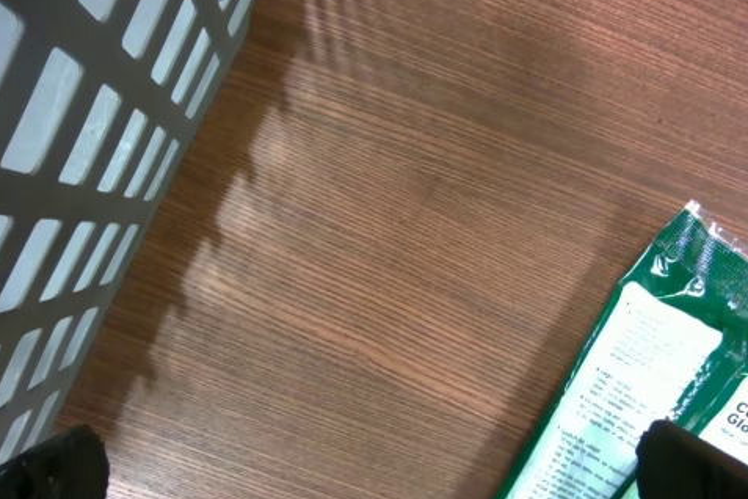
In the gripper's forward direction, the gap from the tips to the packet measures 13.1 centimeters.
In the photo, the packet is found to the right of the gripper.
On the wrist cam picture, the grey basket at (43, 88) is away from where the fingers aim, vertically, by 6.1 centimeters up.
Relative to the jaws, the side-to-side position of the grey basket is 6.7 centimeters to the left.
